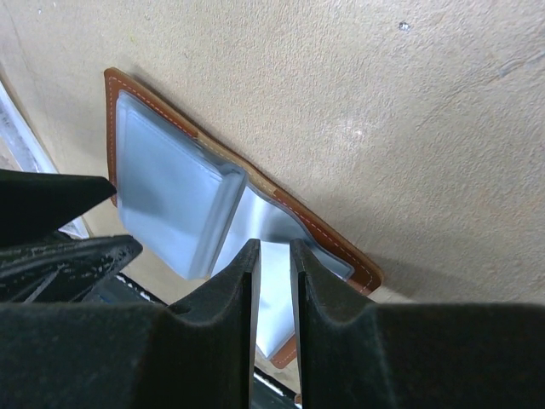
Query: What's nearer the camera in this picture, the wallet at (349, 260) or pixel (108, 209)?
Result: wallet at (349, 260)
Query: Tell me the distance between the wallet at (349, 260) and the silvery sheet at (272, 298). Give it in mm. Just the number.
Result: 54
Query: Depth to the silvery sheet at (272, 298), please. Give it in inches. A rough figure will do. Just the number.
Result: 7
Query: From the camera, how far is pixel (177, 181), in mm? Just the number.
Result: 158
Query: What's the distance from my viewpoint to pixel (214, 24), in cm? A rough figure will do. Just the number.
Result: 12
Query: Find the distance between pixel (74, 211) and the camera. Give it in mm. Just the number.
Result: 187
